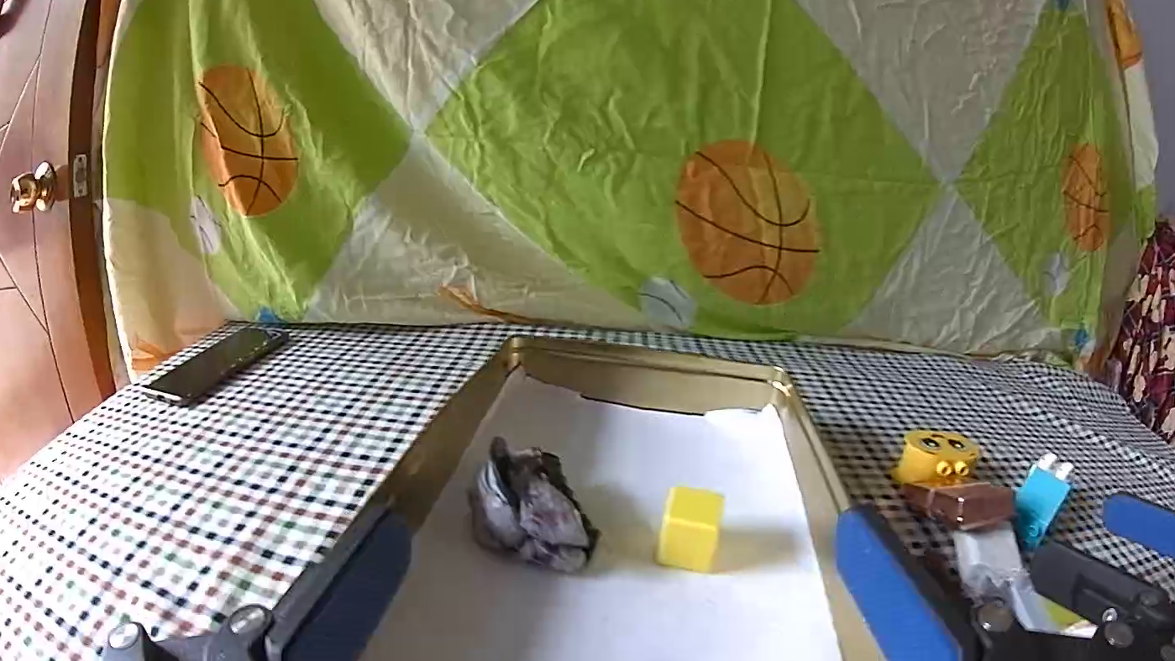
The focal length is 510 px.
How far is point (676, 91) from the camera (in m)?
0.417
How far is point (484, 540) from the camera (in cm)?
22.2
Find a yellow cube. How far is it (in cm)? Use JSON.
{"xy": [690, 528], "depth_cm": 21.6}
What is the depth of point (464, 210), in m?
0.462
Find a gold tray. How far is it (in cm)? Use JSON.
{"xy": [812, 453], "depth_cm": 27.0}
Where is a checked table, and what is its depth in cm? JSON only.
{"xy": [216, 461], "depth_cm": 25.4}
